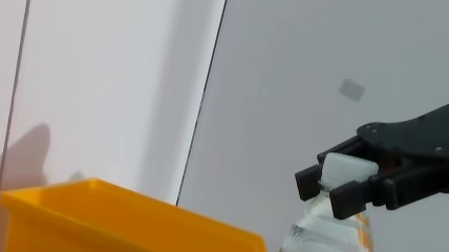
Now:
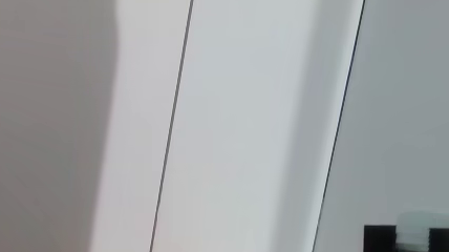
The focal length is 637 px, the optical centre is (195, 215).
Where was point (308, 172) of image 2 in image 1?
[190, 63]
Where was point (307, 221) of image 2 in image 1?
[186, 116]
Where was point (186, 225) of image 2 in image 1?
[49, 113]
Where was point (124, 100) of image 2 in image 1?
out of view
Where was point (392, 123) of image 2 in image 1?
[279, 15]
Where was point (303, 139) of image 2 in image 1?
[186, 24]
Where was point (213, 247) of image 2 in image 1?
[82, 139]
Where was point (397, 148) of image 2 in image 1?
[282, 43]
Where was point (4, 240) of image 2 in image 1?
out of view
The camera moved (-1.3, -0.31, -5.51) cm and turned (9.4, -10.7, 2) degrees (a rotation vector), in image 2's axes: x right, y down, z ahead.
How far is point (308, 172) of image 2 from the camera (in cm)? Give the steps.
Match in image 1: (190, 63)
Lens distortion: small
Corrected for the turn = (190, 63) rotated by (-9.4, 10.7, -2) degrees = (306, 167)
Disparity in y = 167 - 172 = -5 px, too small to triangulate
Estimated depth ≈ 91.5 cm
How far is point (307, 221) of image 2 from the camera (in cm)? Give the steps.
Match in image 1: (186, 116)
Lens distortion: small
Corrected for the turn = (186, 116) rotated by (-9.4, 10.7, -2) degrees = (304, 219)
Disparity in x = 304 - 307 = -3 px, too small to triangulate
Estimated depth ≈ 94.8 cm
